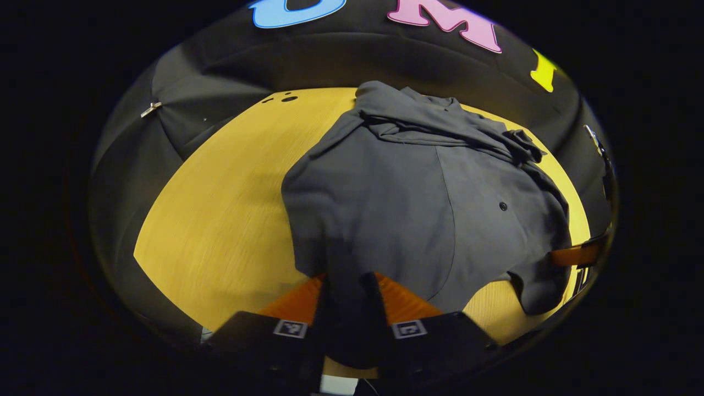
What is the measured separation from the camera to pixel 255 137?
0.296 metres

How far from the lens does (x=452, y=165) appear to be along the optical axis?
0.737 ft

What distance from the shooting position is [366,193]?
198 mm

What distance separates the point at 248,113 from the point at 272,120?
0.177 metres

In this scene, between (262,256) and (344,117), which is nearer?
(262,256)

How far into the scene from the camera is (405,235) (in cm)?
16.4

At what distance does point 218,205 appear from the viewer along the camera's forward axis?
0.193m

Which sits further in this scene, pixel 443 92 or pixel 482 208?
pixel 443 92

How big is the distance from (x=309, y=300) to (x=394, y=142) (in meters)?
0.261

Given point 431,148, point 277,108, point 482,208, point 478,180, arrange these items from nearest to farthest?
point 482,208, point 478,180, point 431,148, point 277,108

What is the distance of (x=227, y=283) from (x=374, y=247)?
0.159 m

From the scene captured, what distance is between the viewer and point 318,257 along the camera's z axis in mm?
153

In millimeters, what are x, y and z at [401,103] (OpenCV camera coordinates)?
(93, -209, 271)

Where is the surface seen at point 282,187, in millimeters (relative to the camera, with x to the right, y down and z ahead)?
(-83, -21, 203)

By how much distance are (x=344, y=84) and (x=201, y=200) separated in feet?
1.883

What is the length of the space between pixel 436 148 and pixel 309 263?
0.260 meters

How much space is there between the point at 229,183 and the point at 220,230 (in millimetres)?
88

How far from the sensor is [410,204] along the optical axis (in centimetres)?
18.7

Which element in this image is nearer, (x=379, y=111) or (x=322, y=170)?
(x=322, y=170)

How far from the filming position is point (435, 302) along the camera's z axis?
12.1cm

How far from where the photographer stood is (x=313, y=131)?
293mm

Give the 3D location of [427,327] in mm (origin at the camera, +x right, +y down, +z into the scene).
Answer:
(34, 64, 54)

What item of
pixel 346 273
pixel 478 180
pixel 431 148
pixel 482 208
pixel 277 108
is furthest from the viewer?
pixel 277 108
